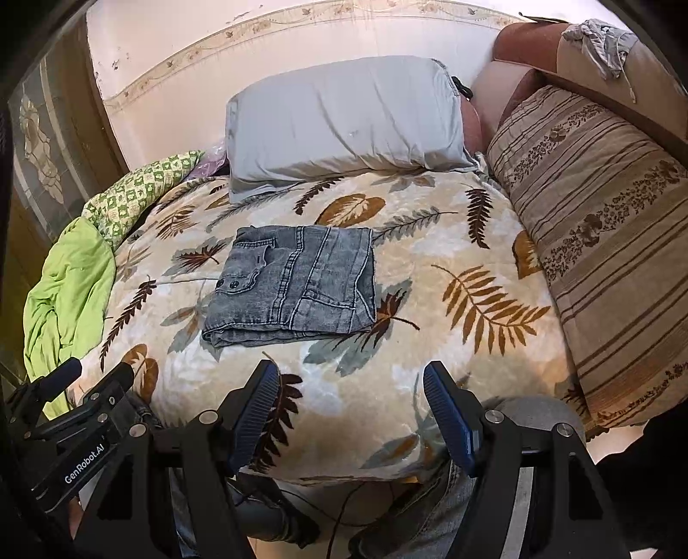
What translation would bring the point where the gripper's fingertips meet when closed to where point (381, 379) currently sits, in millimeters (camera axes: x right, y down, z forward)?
(37, 63, 169)

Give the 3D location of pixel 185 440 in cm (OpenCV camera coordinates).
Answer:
(-5.0, 4.5, 6.0)

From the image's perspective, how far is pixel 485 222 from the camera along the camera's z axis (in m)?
0.472

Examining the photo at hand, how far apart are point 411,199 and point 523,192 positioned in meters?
0.259

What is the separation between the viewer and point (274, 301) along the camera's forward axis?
316mm

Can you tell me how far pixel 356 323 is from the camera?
0.321 metres

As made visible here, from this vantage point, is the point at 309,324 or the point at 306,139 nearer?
the point at 309,324

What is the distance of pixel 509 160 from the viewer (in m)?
0.510

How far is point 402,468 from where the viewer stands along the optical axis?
264mm

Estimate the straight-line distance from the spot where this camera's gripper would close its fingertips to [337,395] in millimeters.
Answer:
182

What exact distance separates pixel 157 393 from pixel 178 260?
0.314 meters

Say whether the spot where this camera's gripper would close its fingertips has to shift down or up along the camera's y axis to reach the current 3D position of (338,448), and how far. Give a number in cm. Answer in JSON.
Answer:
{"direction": "down", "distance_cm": 13.7}

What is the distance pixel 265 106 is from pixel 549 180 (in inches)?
28.82

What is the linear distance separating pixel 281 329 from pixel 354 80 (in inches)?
26.61

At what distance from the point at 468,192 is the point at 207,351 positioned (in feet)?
2.030

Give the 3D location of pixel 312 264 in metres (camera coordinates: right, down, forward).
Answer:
(-0.051, -0.042, 0.370)

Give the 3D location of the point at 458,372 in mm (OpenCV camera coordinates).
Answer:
(132, 94, 290)

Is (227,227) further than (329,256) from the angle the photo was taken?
Yes

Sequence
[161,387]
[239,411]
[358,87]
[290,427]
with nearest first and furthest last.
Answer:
1. [239,411]
2. [290,427]
3. [161,387]
4. [358,87]

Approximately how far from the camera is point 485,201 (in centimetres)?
51.6

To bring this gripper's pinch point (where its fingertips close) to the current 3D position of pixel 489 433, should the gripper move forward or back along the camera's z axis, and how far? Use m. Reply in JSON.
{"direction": "back", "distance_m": 0.063}

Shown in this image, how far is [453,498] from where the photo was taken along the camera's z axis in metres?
0.177

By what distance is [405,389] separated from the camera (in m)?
0.287

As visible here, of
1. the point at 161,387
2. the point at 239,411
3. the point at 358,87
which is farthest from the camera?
the point at 358,87

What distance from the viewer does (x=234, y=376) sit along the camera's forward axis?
31.7 centimetres

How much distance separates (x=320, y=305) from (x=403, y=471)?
23.9cm
